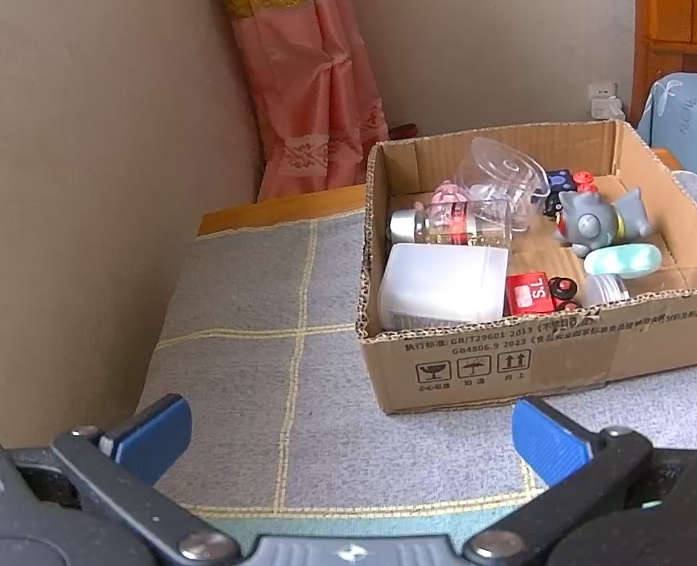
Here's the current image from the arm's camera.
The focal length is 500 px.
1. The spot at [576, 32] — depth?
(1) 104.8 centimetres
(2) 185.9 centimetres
1
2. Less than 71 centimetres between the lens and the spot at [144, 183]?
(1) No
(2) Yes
2
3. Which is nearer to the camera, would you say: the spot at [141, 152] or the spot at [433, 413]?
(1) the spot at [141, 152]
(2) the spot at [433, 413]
2
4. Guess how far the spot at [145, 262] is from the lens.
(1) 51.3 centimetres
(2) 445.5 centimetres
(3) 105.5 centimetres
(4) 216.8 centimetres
1
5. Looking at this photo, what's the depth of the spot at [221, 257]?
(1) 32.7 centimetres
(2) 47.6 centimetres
2
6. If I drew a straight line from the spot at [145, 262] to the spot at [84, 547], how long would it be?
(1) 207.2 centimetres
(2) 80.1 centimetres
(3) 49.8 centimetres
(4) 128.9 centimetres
3
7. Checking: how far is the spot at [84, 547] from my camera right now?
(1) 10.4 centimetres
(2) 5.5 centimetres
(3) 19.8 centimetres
2
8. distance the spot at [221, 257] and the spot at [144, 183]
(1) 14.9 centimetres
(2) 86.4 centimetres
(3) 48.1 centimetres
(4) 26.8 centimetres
1
